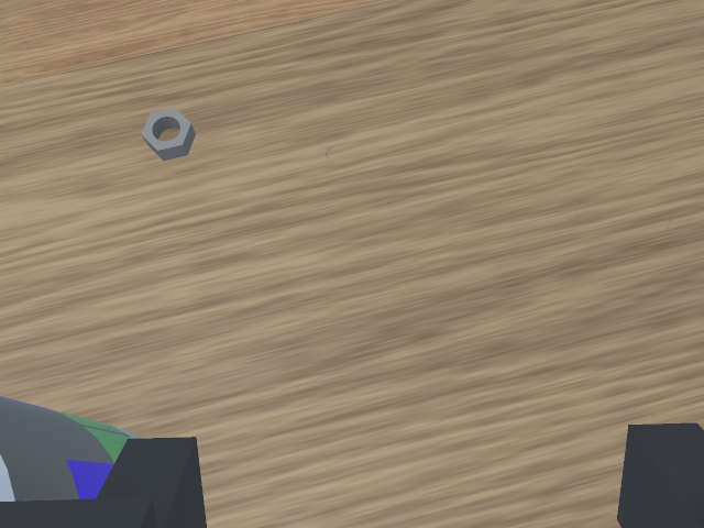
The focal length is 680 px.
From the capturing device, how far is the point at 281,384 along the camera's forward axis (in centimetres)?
22.8

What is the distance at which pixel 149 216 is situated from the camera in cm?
24.8

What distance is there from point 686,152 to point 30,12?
1391mm

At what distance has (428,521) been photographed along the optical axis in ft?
0.704

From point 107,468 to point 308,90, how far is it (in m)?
0.160

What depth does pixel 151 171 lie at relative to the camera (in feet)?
0.831

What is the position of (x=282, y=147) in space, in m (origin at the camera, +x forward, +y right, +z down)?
(0.256, -0.026, -0.044)

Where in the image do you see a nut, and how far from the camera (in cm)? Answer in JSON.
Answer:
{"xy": [164, 123], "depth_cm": 25.5}

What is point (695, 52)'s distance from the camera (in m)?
0.269

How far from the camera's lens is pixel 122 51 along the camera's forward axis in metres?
1.303

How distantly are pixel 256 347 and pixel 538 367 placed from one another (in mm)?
96

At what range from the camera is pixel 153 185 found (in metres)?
0.251

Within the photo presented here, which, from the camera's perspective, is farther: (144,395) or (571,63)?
(571,63)

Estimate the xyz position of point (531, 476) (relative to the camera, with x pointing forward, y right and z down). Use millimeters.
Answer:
(219, 58, 69)

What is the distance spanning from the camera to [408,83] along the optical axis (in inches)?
10.43

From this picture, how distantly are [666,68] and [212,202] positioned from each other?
0.183 metres

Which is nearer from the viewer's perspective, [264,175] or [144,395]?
[144,395]
